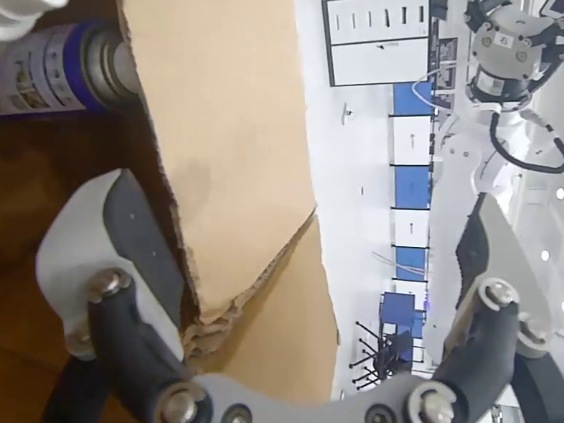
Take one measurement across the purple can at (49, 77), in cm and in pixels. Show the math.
Real span ≈ 3.7 cm
Endpoints: (42, 30), (55, 113)
Apparent span = √((55 − 42)² + (113 − 30)²) = 84 px
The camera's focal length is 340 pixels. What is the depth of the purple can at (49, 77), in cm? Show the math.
Distance from the camera = focal length × real span / apparent span = 340 × 3.7 / 84 = 15.0 cm
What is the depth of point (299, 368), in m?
0.194
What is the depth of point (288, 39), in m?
0.191
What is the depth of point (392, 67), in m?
2.775
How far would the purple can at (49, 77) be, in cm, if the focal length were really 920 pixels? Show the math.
Distance from the camera = focal length × real span / apparent span = 920 × 3.7 / 84 = 40.5 cm
